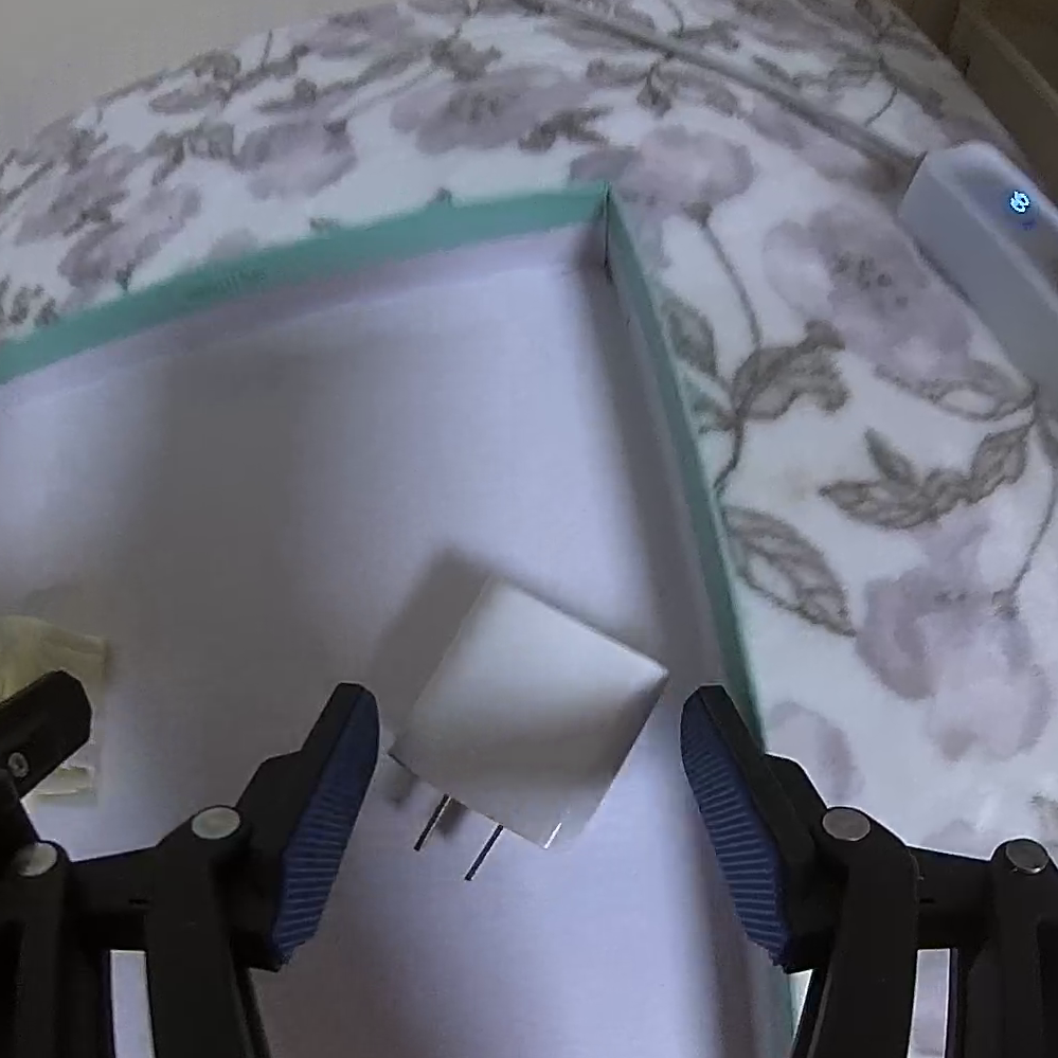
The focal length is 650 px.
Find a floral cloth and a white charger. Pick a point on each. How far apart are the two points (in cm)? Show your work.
Floral cloth: pixel (979, 619), depth ≈ 14.4 cm
White charger: pixel (525, 723), depth ≈ 11.8 cm
Gap in the image plane ≈ 12.3 cm
Depth gap = 14.4 − 11.8 = 2.6 cm
Distance = √(gap in the image plane² + depth gap²) = √(12.3² + 2.6²) = 12.6 cm
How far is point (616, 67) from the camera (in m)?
0.226
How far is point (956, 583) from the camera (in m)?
0.148
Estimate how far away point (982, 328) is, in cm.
17.3
